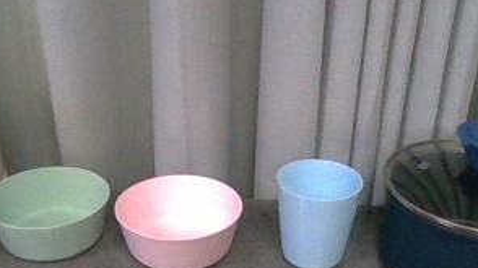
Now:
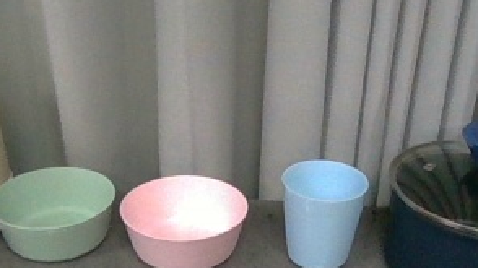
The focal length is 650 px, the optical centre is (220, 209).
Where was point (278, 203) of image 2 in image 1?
[273, 202]
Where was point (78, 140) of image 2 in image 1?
[73, 139]
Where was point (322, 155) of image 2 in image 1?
[317, 153]
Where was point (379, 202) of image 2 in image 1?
[374, 201]
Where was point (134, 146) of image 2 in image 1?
[129, 145]
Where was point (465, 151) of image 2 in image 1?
[460, 150]
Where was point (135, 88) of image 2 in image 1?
[130, 87]
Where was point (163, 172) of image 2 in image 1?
[158, 172]
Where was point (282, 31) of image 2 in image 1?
[276, 30]
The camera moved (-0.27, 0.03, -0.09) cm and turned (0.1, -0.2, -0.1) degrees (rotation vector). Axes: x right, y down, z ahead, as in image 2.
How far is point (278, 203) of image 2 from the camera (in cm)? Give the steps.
Match in image 1: (273, 202)
Lens distortion: small
Without the rotation = (273, 202) rotated by (-0.1, 0.2, 0.1) degrees = (275, 203)
Shift in x = 275 - 278 = -3 px, too small to triangulate
Estimated depth: about 68.7 cm
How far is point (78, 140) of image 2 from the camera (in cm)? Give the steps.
Match in image 1: (73, 139)
Lens distortion: small
Without the rotation = (73, 139) rotated by (-0.1, 0.2, 0.1) degrees = (76, 140)
Shift in x = 76 - 78 = -2 px, too small to triangulate
Estimated depth: about 68.1 cm
